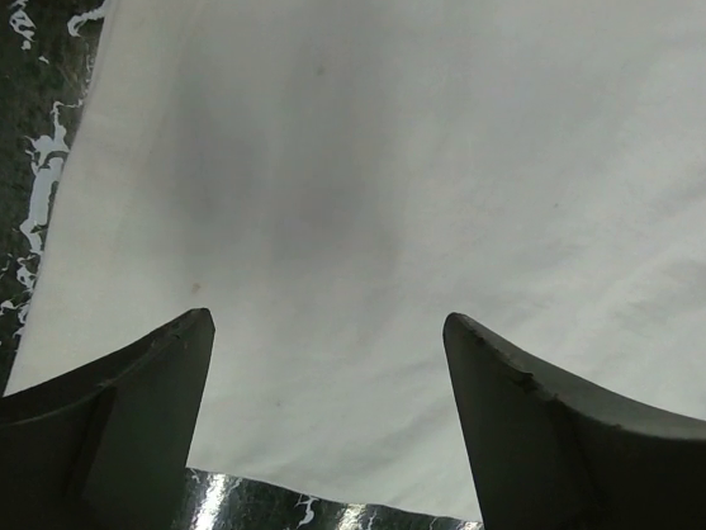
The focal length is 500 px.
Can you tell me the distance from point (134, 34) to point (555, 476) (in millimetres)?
155

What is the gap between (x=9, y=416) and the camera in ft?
0.219

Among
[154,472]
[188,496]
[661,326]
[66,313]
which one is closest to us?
[154,472]

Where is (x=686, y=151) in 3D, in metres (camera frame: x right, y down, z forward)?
(0.135, -0.046, 0.204)

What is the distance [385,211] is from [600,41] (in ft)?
0.317

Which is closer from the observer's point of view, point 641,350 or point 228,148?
point 228,148

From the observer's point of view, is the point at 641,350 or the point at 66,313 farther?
the point at 641,350

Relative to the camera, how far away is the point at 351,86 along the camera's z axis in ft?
0.538

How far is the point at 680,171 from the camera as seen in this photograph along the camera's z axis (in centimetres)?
20.7

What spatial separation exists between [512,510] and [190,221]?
13.0 cm

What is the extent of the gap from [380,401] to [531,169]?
116 millimetres

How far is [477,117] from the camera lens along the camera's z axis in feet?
0.584

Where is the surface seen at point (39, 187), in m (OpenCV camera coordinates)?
(-0.101, -0.025, 0.154)

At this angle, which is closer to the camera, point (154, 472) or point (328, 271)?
point (154, 472)

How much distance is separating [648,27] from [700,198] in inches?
3.12

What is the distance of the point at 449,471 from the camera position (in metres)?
0.248

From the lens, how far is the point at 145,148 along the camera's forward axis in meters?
0.157

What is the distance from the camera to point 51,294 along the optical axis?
16.8 cm

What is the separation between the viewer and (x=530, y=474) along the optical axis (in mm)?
91

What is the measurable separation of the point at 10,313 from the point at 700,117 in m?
0.270

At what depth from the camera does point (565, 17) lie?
6.73 inches

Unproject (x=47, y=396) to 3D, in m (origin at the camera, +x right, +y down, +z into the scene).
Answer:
(-0.050, 0.022, 0.079)

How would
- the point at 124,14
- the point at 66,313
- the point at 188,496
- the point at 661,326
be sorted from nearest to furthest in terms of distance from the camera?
1. the point at 124,14
2. the point at 66,313
3. the point at 188,496
4. the point at 661,326
